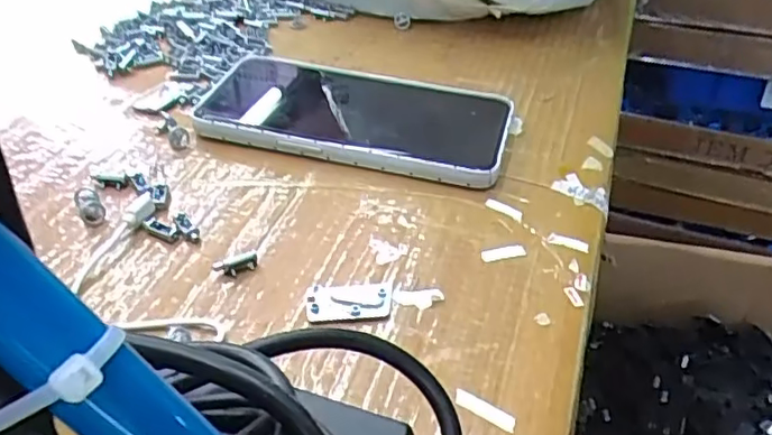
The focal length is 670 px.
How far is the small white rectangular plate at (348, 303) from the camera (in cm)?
27.2
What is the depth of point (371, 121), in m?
0.367
